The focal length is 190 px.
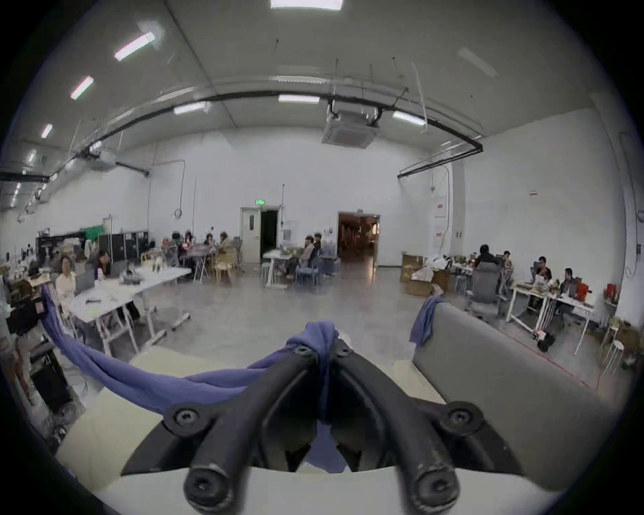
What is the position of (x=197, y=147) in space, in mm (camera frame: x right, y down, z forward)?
(-4906, -4331, 5640)

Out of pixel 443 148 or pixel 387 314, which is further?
pixel 443 148

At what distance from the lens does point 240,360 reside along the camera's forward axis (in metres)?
1.718

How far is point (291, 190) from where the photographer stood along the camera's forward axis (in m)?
6.396

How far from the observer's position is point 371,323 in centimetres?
284.7

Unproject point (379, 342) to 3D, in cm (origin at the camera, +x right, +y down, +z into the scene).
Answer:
(76.2, 111.8, 227.9)

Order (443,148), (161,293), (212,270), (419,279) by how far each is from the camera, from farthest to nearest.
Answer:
(443,148), (212,270), (419,279), (161,293)

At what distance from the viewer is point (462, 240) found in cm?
602.3

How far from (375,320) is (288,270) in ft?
9.107

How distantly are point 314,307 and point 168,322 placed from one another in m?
2.471

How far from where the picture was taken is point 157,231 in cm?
586.8

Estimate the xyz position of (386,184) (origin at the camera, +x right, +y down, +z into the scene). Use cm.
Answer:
(247.8, -281.9, 674.5)

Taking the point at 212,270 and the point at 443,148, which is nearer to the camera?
the point at 212,270

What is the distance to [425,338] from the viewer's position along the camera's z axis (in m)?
0.984

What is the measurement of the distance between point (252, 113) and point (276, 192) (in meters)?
2.991

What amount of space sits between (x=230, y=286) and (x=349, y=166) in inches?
223.10

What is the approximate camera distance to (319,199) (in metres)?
6.560

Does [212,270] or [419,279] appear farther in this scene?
[212,270]

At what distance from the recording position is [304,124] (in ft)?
19.270

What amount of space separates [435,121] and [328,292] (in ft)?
14.166

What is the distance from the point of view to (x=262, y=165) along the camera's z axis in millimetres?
6130

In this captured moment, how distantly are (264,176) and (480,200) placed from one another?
309.26 inches

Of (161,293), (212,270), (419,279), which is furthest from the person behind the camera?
(212,270)
